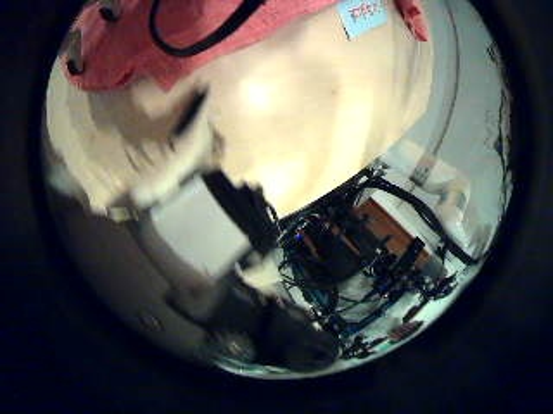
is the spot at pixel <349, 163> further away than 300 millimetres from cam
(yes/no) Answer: no
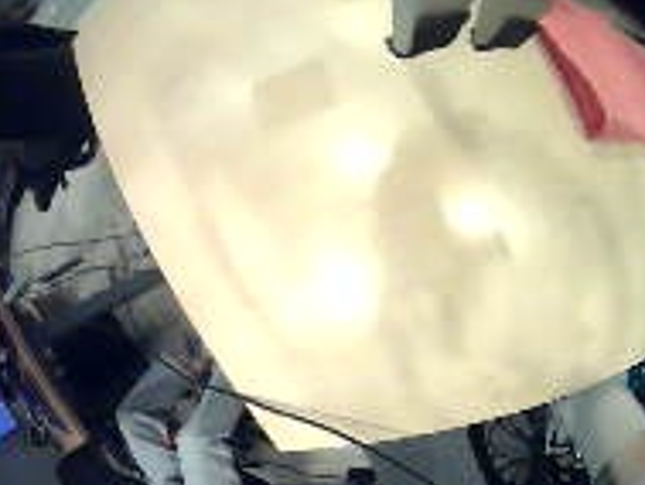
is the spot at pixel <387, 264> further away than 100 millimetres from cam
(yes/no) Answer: yes
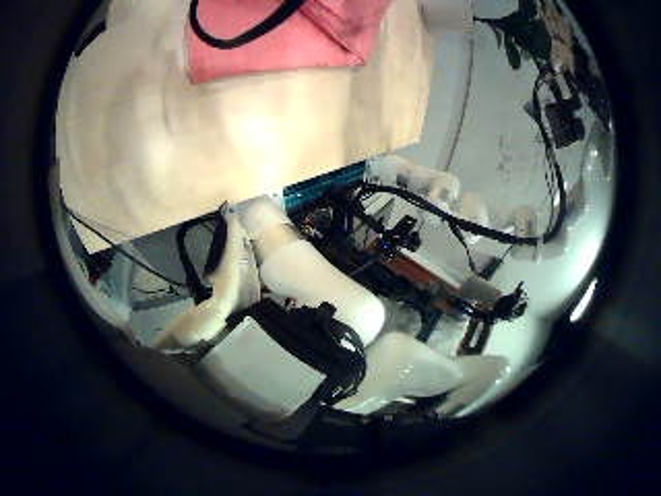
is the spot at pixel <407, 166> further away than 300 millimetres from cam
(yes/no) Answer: yes
